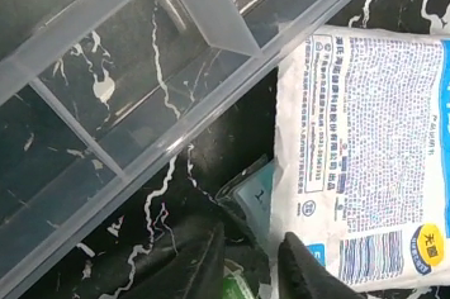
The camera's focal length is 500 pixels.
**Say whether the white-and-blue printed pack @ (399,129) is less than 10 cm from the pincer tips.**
Yes.

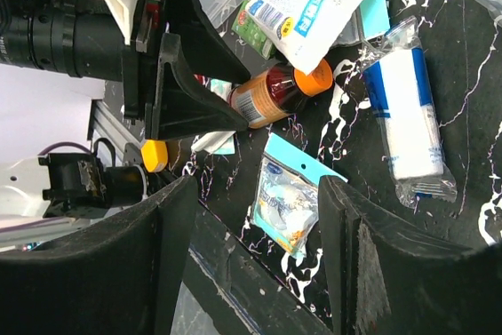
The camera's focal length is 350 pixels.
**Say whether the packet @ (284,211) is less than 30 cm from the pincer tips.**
Yes.

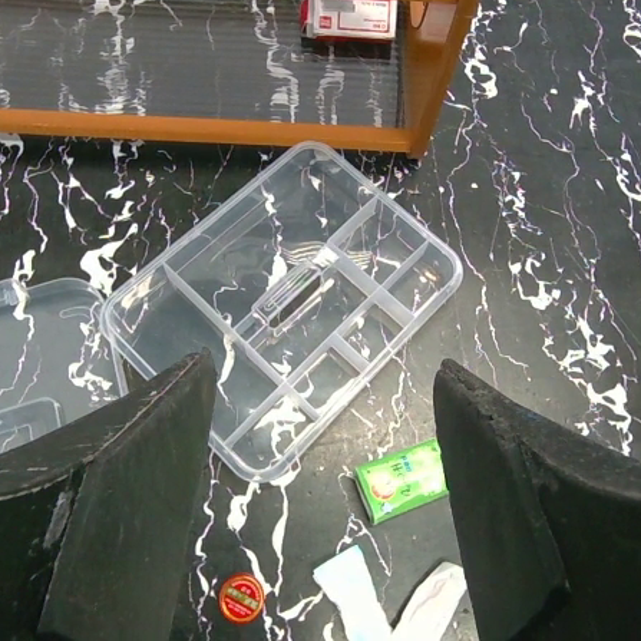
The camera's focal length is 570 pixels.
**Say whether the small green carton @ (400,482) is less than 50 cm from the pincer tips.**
Yes.

